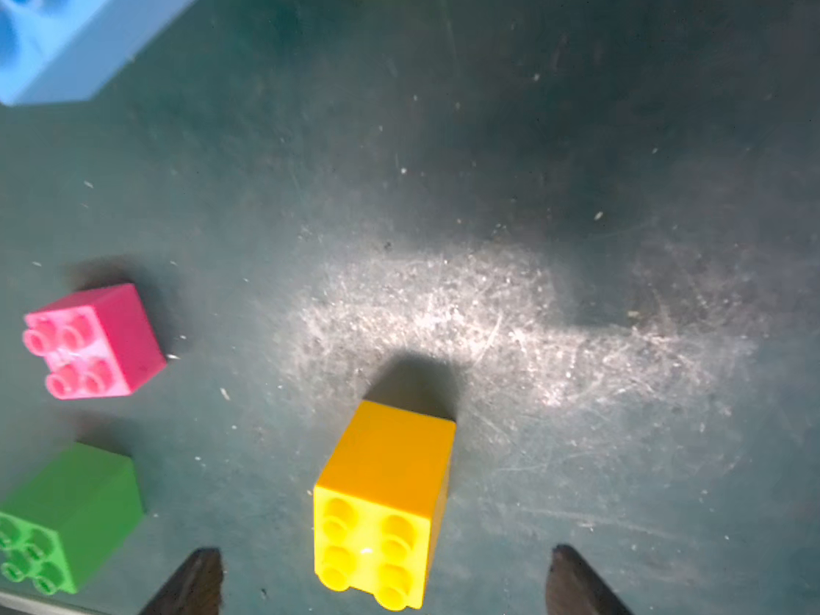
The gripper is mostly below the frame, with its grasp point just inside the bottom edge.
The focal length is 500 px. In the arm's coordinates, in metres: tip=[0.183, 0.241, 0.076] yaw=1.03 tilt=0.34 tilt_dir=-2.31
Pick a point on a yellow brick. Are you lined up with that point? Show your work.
Yellow brick: pixel (380, 488)
Where the gripper would land: (440, 391)
Offset right in the picture: about -0.008 m
Offset up in the picture: about -0.010 m
Picture right, in the arm's axes = (cos(yaw), sin(yaw)) = (cos(1.03), sin(1.03)) = (0.515, 0.857)
Picture up, in the arm's axes = (-sin(yaw), cos(yaw)) = (-0.857, 0.515)
Move = offset right * picture right + offset up * picture up = -0.008 * (0.515, 0.857) + (-0.010) * (-0.857, 0.515) = (0.004, -0.012) m
New position = tip + move = (0.183, 0.241) + (0.004, -0.012) = (0.187, 0.229) m
Distance to move = sqrt(0.004^2 + (-0.012)^2) = 0.013 m
Lined up (within 0.02 m)? 0.013 < 0.02, so yes
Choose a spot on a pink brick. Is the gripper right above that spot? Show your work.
Pink brick: pixel (91, 335)
Where the gripper would land: (440, 391)
Offset right in the picture: about -0.112 m
Offset up in the picture: about 0.010 m
Picture right, in the arm's axes = (cos(yaw), sin(yaw)) = (cos(1.03), sin(1.03)) = (0.515, 0.857)
Picture up, in the arm's axes = (-sin(yaw), cos(yaw)) = (-0.857, 0.515)
Move = offset right * picture right + offset up * picture up = -0.112 * (0.515, 0.857) + 0.010 * (-0.857, 0.515) = (-0.066, -0.091) m
New position = tip + move = (0.183, 0.241) + (-0.066, -0.091) = (0.117, 0.150) m
Distance to move = sqrt((-0.066)^2 + (-0.091)^2) = 0.112 m
Lined up (within 0.02 m)? 0.112 >= 0.02, so no
